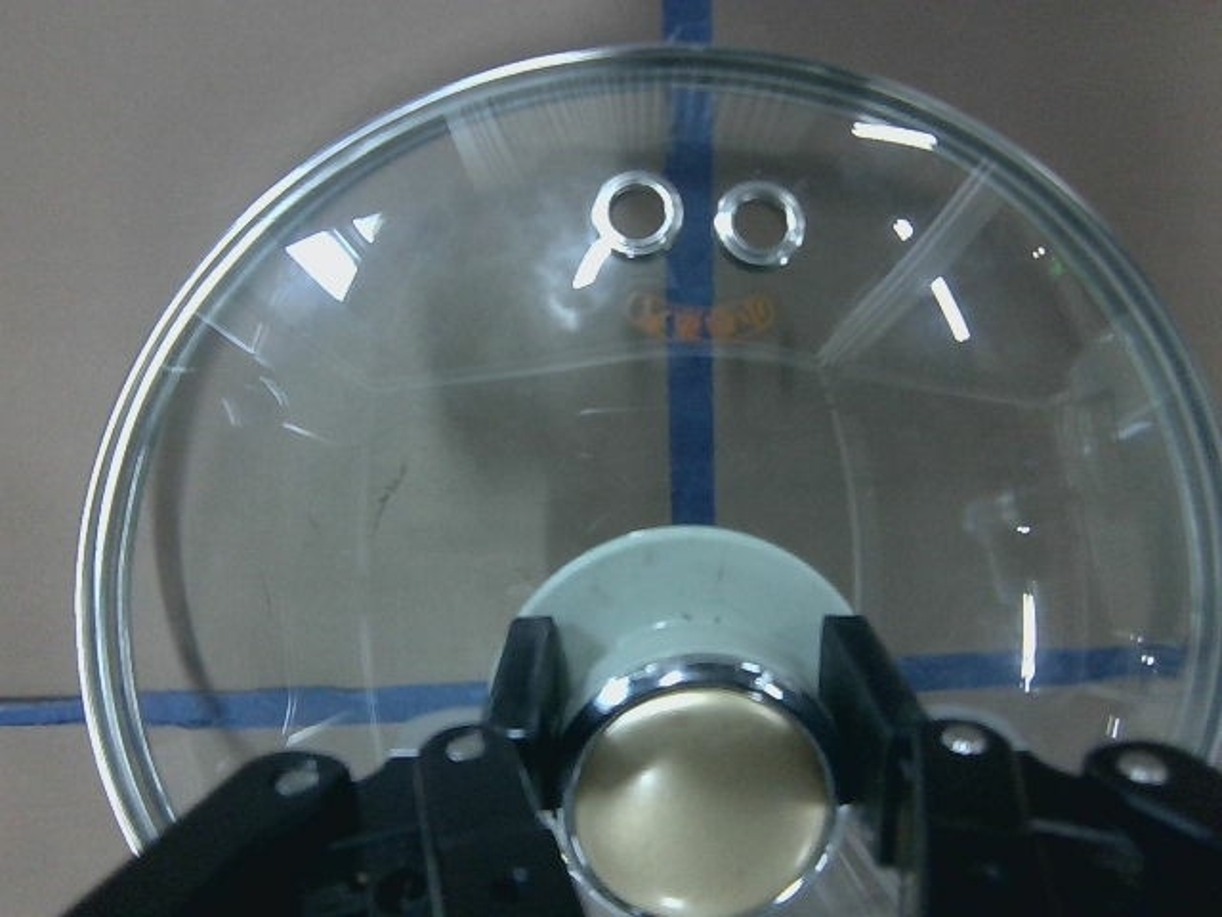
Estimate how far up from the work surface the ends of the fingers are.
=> ~72 mm.
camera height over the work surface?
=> ~217 mm.
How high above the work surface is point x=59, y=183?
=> ~0 mm.
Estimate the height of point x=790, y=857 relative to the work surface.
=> ~111 mm.
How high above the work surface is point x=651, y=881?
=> ~112 mm.
